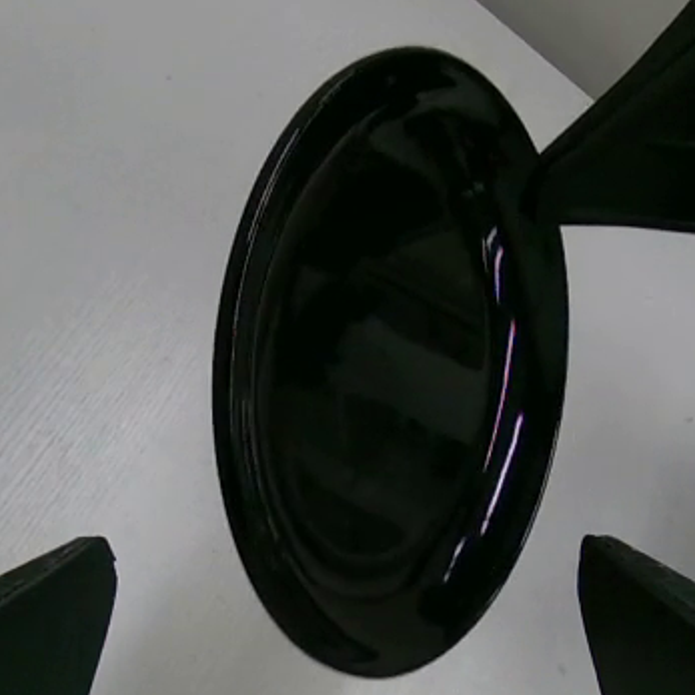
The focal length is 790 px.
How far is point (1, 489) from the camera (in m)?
0.384
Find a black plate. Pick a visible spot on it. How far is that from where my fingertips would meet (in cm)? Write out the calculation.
Where the fingertips would meet: pixel (339, 553), depth ≈ 14.9 cm
Black plate: pixel (393, 321), depth ≈ 20.7 cm
Ahead = object depth - fingertip depth = 20.7 - 14.9 = 5.8 cm
Right of the fingertips ≈ 1.2 cm
Down from the fingertips ≈ -5.5 cm
Total distance = √(ahead² + right² + down²) = √(5.8² + 1.2² + (-5.5)²) = 8.1 cm
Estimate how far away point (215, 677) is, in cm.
40.2
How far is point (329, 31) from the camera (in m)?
0.561
